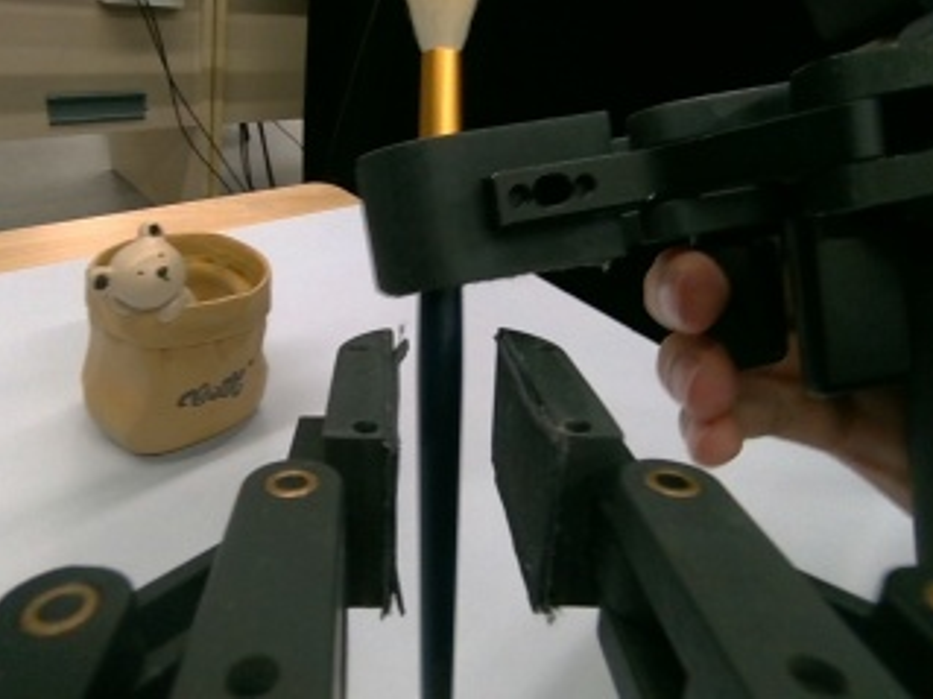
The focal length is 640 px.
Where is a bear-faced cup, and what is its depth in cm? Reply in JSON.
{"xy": [174, 343], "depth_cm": 25.4}
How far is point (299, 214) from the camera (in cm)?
52.6
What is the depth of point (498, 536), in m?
0.280
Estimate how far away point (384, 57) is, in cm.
121.8
